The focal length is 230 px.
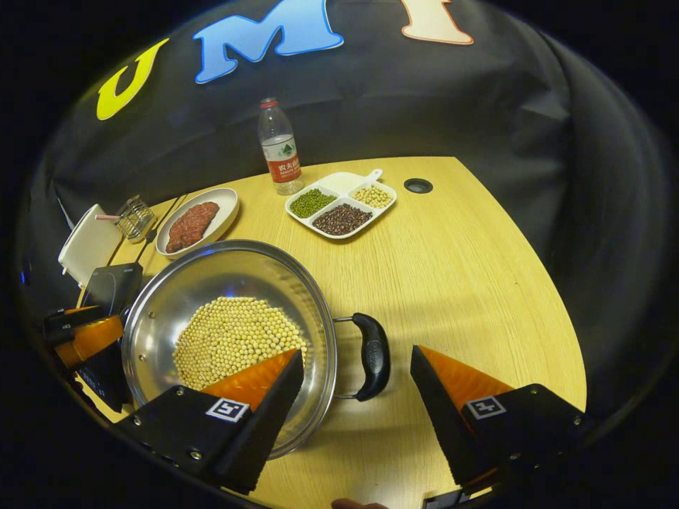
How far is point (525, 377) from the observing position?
0.136 meters

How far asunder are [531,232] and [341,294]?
1.833ft

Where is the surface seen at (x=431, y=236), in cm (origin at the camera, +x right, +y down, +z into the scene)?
(12.5, -2.9, 29.3)

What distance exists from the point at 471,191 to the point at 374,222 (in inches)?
8.17

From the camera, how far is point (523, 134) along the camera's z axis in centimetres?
32.1

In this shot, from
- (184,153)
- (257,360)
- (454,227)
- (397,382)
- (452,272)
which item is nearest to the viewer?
(397,382)

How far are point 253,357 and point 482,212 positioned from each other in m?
0.399

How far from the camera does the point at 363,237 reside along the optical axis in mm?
312

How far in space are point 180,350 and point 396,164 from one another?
0.554m

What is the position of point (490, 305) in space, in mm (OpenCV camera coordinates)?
(167, 64, 205)

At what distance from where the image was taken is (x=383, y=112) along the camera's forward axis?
39.1cm

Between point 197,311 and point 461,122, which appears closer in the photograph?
point 197,311

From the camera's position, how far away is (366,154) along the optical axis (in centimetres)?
48.3

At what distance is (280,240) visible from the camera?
34.5cm

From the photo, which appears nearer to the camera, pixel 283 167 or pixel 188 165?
pixel 283 167

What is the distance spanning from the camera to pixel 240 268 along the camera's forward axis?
0.253 metres

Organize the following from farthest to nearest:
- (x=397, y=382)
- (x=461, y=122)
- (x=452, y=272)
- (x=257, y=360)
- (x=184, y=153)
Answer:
(x=184, y=153) → (x=461, y=122) → (x=452, y=272) → (x=257, y=360) → (x=397, y=382)

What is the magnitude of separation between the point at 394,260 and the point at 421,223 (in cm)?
8.7

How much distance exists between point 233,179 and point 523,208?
769 mm

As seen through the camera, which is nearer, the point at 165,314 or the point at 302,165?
the point at 165,314

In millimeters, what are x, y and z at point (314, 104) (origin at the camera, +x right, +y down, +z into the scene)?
(-60, -363, 381)

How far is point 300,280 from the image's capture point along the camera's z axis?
0.199 meters

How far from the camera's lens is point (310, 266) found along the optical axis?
0.972 ft
